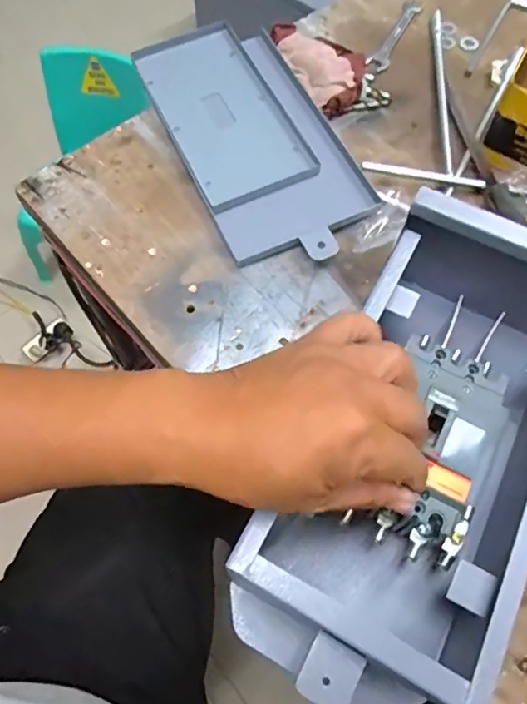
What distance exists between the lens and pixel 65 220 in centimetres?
52.7

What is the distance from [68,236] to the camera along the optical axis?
0.519 metres

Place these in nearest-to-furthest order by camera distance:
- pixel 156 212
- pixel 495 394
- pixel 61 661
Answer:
pixel 495 394 < pixel 61 661 < pixel 156 212

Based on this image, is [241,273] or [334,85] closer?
[241,273]

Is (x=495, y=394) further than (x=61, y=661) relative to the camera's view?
No

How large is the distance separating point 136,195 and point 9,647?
1.406 ft

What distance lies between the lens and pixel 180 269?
507 millimetres

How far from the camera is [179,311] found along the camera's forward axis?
1.597ft

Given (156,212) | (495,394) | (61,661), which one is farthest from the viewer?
(156,212)

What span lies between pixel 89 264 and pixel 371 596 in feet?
1.237

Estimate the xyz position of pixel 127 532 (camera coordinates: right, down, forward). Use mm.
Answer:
(-126, 167, 493)

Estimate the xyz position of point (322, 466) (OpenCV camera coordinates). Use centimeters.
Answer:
(2.8, 5.4, 25.3)

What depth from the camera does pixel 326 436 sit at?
0.250 metres

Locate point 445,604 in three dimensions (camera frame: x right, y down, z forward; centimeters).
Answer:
(12.9, 17.9, 37.7)

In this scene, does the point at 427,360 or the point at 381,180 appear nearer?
the point at 427,360

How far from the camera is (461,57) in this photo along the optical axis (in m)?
0.657

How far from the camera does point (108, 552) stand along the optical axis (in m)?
0.486

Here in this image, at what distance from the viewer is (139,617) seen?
0.492 metres

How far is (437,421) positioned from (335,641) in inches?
5.82

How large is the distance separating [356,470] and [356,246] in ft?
1.009

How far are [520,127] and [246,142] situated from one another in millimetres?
279

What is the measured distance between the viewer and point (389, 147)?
1.905 ft

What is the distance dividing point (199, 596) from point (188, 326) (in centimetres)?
26.2
